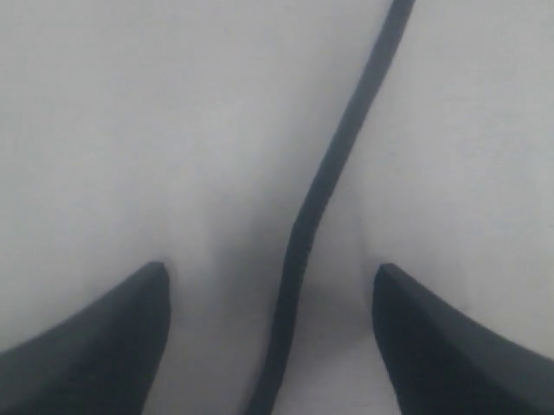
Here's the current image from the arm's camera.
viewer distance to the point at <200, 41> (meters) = 0.133
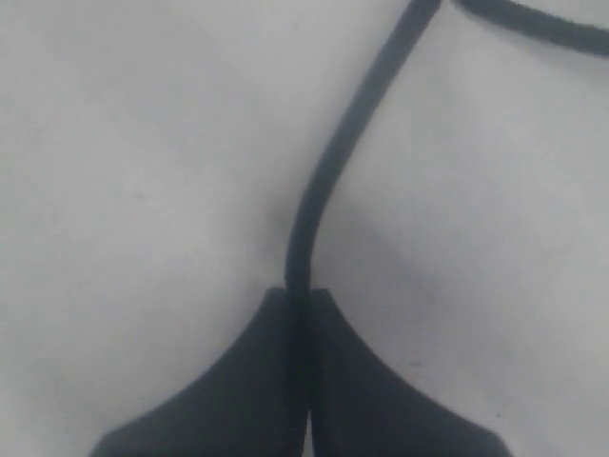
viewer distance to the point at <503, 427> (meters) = 0.130
